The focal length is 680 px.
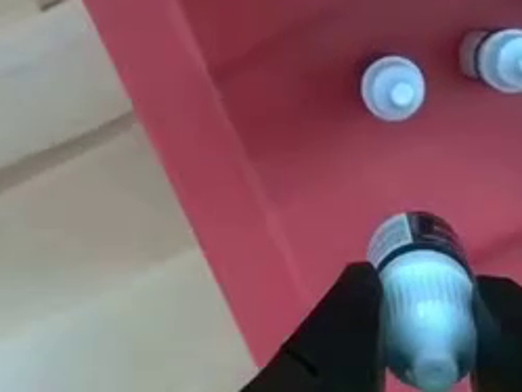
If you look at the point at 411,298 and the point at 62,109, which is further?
the point at 62,109

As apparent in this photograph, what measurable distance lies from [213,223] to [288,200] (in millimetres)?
66

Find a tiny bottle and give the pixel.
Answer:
(422, 296)

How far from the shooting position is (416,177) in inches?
8.91

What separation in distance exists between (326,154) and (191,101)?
46 millimetres

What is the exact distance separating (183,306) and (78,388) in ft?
0.16

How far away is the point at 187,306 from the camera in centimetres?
24.1

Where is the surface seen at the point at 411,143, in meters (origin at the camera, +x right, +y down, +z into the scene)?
(0.051, -0.018, 0.224)

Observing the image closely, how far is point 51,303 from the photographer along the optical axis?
0.24 metres

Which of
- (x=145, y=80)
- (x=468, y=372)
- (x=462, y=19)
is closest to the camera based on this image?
(x=468, y=372)

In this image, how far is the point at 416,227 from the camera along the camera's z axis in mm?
117

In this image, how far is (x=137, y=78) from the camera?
0.16 meters

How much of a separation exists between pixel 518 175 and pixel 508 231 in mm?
20

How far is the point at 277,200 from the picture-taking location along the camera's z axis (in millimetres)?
231

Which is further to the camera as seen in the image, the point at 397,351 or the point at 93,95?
the point at 93,95

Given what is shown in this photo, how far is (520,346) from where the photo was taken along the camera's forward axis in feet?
0.24

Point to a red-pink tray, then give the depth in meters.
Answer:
(246, 91), 0.223 meters

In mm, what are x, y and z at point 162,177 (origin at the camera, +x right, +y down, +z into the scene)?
(-31, -6, 231)

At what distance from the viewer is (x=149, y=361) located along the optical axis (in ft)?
0.81
